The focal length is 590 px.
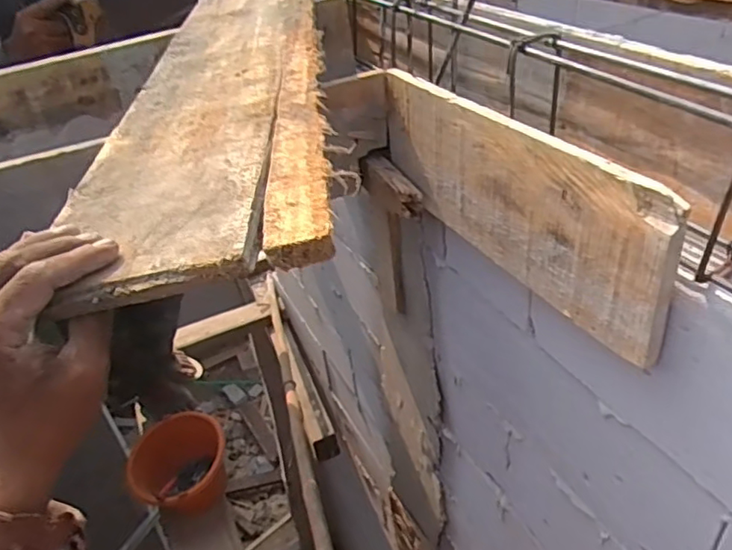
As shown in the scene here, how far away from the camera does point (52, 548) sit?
313 millimetres

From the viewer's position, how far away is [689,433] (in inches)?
22.10

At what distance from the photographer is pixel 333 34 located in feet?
3.022

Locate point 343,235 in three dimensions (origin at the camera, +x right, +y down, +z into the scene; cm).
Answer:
(-4.9, -8.6, 127.7)

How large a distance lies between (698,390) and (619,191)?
19.8 centimetres

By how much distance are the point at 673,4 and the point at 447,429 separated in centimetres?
107.0

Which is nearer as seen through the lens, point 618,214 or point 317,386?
point 618,214

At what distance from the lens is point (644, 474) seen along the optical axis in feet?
2.154

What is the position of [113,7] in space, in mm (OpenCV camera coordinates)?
(-552, -585, 1302)

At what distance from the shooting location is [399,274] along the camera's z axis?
107.9 centimetres

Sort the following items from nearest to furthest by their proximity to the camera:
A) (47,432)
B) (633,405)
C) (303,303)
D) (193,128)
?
1. (47,432)
2. (193,128)
3. (633,405)
4. (303,303)

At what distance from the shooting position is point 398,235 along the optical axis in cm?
101.0

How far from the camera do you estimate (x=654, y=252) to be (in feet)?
1.594

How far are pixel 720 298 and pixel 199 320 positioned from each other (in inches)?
73.81

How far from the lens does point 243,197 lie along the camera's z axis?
35.7 cm

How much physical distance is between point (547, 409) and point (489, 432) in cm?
20.2

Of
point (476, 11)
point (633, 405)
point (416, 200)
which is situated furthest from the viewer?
point (416, 200)

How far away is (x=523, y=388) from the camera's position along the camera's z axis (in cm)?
83.4

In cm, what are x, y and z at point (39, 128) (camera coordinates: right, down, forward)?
(-43.6, -19.5, 79.3)

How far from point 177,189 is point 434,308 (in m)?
0.676

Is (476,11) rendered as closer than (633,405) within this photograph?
No

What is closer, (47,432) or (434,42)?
(47,432)

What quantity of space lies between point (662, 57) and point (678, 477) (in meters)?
0.406
